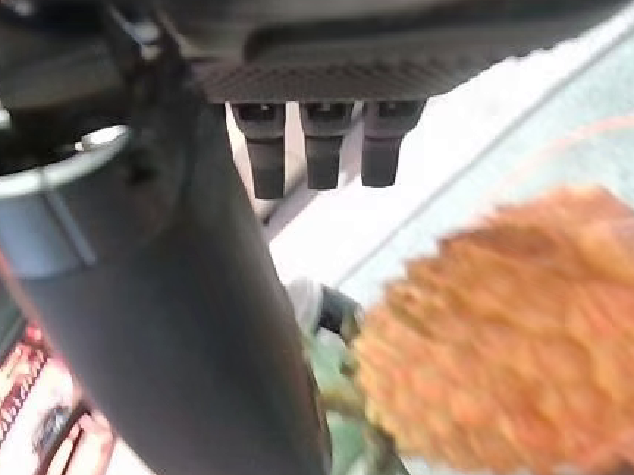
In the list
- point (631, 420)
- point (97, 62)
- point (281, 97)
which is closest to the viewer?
point (97, 62)

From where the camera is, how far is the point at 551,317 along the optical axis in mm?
109

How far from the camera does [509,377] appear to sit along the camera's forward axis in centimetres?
11.1

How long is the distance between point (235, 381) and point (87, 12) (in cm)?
5.1

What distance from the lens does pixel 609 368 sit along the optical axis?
0.10 metres

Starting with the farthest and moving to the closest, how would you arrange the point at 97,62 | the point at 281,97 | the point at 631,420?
the point at 631,420, the point at 281,97, the point at 97,62

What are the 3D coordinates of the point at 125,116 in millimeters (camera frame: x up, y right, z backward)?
(14, -22, -49)

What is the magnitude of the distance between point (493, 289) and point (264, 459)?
0.228 feet

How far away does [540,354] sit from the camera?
109 millimetres

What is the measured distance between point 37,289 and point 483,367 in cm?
10.1

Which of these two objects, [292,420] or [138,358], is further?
[292,420]

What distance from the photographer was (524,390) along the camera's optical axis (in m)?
0.11

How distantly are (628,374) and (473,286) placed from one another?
36 mm

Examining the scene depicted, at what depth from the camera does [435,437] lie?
0.378 ft

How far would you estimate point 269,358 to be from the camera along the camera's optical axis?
7.0 centimetres

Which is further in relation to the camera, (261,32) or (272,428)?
(272,428)

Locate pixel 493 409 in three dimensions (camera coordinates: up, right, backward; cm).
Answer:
(-4.2, 4.3, -11.3)

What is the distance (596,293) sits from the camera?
0.11 meters

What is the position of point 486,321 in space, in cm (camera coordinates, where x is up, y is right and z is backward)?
(-2.1, 4.1, -11.3)

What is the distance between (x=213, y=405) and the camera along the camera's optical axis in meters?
0.06

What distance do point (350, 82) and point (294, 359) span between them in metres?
0.05

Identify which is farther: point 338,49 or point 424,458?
point 424,458
